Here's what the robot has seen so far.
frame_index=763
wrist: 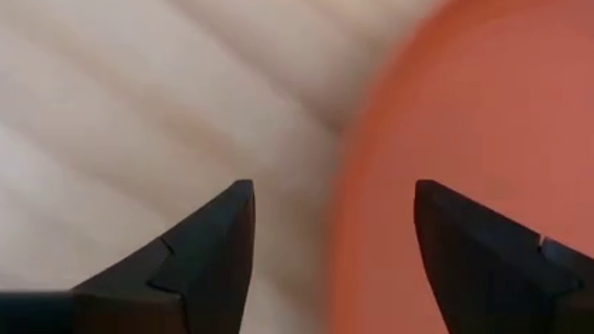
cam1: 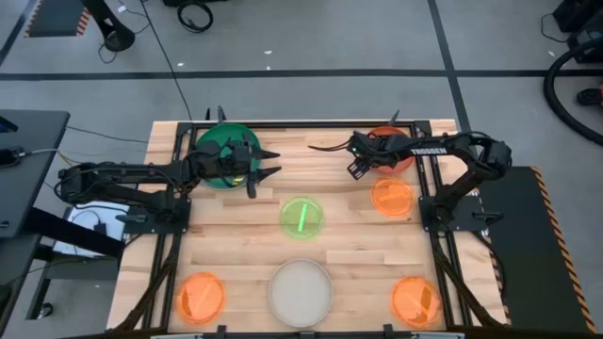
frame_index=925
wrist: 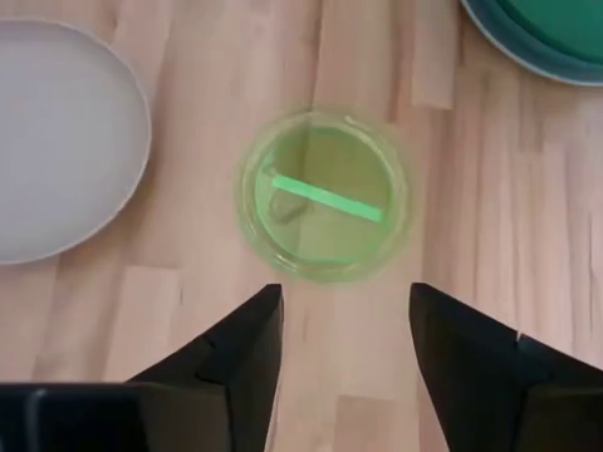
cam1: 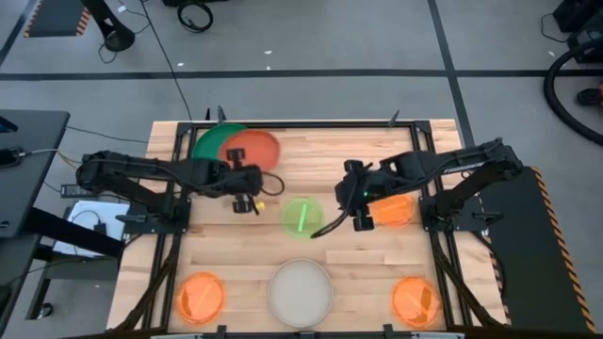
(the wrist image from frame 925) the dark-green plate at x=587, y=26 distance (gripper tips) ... 39.9 cm.
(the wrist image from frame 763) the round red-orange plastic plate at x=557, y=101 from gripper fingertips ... 10.8 cm.
